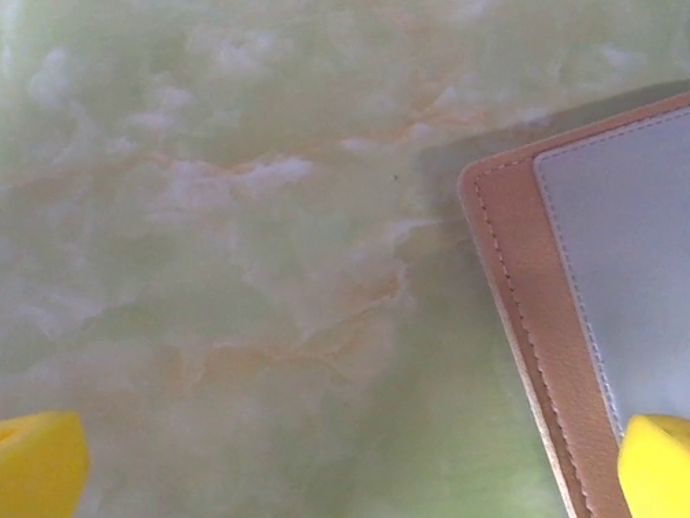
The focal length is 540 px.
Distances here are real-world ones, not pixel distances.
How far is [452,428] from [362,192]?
0.189 feet

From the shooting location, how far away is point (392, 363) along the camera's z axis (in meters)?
0.124

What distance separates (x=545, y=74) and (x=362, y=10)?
0.047m

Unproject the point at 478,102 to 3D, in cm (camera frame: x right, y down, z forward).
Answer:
(3.2, -3.7, 12.6)

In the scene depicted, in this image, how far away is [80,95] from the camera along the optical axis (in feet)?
0.440

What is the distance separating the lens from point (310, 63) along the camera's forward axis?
5.10 inches

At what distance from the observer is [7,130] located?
0.444ft

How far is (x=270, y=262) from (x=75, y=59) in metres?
0.073

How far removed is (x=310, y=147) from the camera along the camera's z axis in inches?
5.06

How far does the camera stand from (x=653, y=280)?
12.0 centimetres

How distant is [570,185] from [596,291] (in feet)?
0.081

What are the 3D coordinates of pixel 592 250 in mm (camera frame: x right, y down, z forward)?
(56, -2, 121)

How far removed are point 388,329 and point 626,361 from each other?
5.3 cm

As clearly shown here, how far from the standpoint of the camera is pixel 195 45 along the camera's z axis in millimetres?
132

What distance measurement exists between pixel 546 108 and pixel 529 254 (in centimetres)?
3.4

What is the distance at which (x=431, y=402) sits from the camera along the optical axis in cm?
12.3

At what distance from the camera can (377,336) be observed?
12.5cm

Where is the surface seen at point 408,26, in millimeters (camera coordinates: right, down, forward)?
(15, -56, 128)
